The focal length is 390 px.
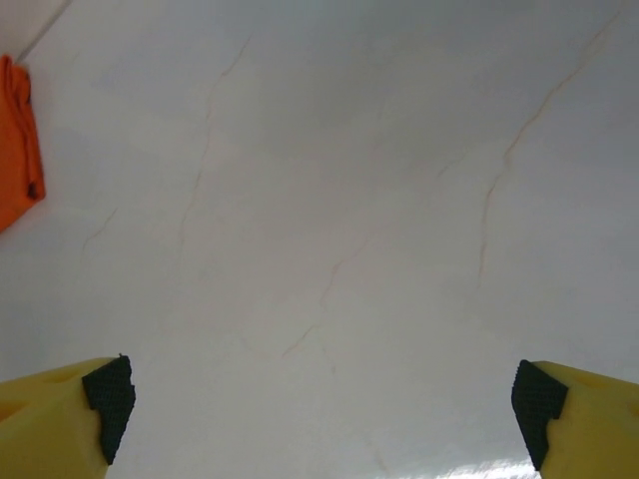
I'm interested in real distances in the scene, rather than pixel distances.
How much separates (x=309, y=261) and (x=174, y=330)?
16.4cm

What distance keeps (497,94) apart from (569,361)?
171 mm

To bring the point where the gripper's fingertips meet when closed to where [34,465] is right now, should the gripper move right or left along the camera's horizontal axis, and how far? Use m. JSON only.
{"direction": "left", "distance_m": 0.048}

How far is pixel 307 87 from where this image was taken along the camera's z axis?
0.32m

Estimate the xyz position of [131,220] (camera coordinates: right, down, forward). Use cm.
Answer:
(-19.8, -2.1, 41.5)

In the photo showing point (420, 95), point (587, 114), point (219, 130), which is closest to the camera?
point (587, 114)

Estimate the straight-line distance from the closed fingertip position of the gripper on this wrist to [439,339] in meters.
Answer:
0.19

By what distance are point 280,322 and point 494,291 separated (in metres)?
0.17

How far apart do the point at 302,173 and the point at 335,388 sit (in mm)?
171

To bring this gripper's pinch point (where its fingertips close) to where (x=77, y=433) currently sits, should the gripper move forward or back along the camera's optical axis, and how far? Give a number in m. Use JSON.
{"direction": "back", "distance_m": 0.019}

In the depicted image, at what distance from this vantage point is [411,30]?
281 mm

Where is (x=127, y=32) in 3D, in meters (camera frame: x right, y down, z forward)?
(-0.212, -0.231, 0.433)

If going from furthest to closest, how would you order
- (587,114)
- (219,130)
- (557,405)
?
(219,130), (587,114), (557,405)

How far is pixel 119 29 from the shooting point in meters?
0.44

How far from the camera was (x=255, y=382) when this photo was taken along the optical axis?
0.33 metres

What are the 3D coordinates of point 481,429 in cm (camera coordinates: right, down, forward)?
(10.5, 12.2, 24.9)

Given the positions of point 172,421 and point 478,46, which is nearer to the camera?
point 478,46

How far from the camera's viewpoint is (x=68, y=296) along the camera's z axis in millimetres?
463

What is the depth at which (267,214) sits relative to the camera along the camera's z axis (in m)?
0.33

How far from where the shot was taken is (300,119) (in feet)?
1.06

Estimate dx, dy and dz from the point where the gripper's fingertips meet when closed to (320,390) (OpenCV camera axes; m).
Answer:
(0.001, 0.084, 0.210)

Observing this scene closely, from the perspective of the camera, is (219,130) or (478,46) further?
(219,130)

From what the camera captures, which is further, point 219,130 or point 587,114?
point 219,130

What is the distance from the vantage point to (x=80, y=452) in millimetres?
76

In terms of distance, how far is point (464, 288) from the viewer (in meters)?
0.26

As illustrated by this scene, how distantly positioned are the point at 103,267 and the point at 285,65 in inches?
11.63

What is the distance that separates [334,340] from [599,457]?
0.24 meters
